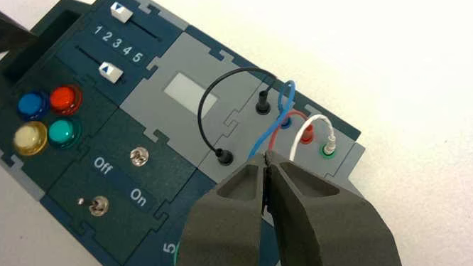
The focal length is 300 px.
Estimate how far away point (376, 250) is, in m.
0.070
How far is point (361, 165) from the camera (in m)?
0.337
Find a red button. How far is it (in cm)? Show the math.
Location: (66, 95)
Edges: (50, 99), (81, 99)
Span in pixels = 81 - 50 = 31 px
Real span ≈ 2.8 cm
Distance = focal length · real span / span in pixels = 300 · 2.8 / 31 = 27.1 cm
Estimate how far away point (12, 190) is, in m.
0.361
